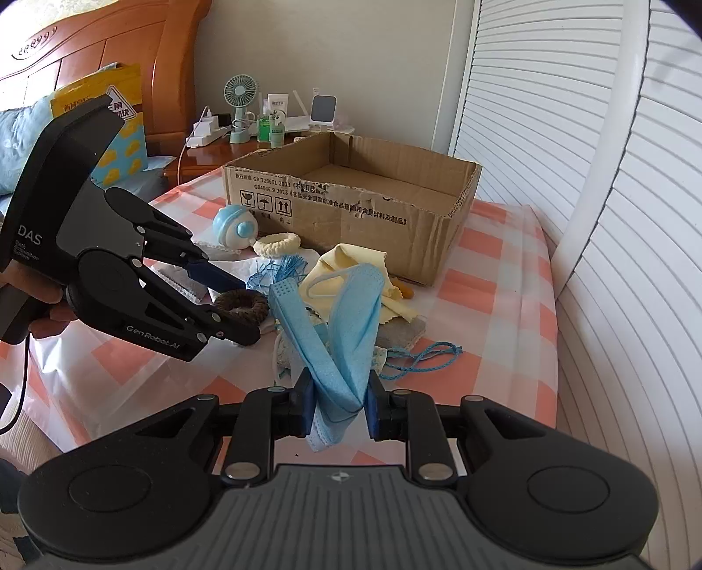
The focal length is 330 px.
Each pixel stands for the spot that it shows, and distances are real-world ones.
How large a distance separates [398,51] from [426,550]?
112.8cm

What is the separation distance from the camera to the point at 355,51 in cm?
80.9

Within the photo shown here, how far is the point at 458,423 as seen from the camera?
8.9 cm

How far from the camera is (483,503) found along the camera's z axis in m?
0.048

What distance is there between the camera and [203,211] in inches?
15.62

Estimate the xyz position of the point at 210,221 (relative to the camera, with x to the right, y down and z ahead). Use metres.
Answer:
(-0.163, -0.097, 0.378)

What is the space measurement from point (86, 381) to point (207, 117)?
865 millimetres

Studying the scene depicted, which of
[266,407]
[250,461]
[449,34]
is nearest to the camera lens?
[250,461]

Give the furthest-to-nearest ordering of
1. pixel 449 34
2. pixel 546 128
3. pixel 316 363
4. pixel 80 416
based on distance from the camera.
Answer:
pixel 449 34 → pixel 546 128 → pixel 80 416 → pixel 316 363

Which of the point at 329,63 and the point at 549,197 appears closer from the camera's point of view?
the point at 549,197

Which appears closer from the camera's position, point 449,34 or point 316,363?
point 316,363

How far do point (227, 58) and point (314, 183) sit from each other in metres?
0.931

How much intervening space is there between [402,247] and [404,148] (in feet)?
0.836

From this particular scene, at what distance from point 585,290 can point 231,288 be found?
15.27 inches

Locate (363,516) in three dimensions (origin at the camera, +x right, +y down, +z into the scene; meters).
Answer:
(0.004, 0.038, 0.048)

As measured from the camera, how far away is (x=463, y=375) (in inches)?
8.81

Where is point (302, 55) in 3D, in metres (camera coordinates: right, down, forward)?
(-0.124, -0.775, 0.820)

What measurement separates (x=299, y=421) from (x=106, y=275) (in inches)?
4.85

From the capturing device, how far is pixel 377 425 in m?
0.101

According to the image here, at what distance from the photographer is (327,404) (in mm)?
131

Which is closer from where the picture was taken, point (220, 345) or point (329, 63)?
point (220, 345)

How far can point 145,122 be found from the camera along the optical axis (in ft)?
2.493

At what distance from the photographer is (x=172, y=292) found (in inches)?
6.70
